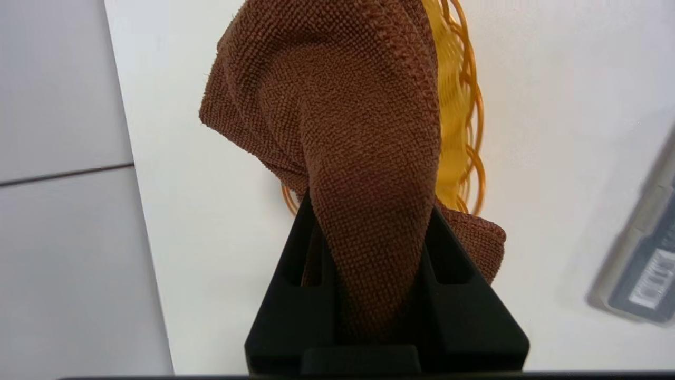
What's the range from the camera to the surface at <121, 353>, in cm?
32.1 cm

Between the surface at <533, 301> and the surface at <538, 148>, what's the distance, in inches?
4.2 in

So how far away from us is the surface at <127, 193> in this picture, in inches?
12.7 in

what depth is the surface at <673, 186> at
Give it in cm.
18.2 cm

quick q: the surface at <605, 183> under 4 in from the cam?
no

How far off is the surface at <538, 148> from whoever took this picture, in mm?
214 mm

